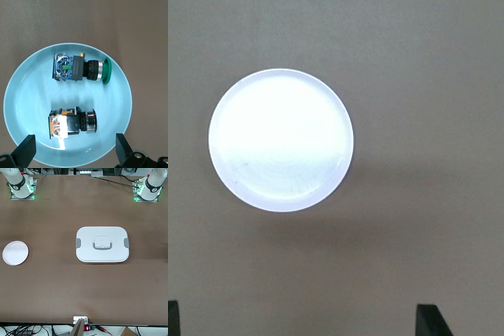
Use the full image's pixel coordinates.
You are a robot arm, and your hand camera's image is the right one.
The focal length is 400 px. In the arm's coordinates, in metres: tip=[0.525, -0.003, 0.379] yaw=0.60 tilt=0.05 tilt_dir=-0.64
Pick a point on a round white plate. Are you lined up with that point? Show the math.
Round white plate: at (281, 140)
Going straight down, the gripper lands at: (312, 166)
Offset right in the image ≈ -0.038 m
Offset up in the image ≈ 0.036 m
Image right, in the arm's axes = (cos(yaw), sin(yaw)) = (cos(0.60), sin(0.60)) = (0.825, 0.565)
Image up, in the arm's axes = (-sin(yaw), cos(yaw)) = (-0.565, 0.825)
Move = offset right * image right + offset up * image up = -0.038 * (0.825, 0.565) + 0.036 * (-0.565, 0.825) = (-0.052, 0.008) m
Target = tip + move = (0.525, -0.003) + (-0.052, 0.008) = (0.473, 0.005) m
Length of the move = sqrt((-0.052)^2 + 0.008^2) = 0.053 m
Lined up (within 0.02 m)? 0.053 >= 0.02, so no
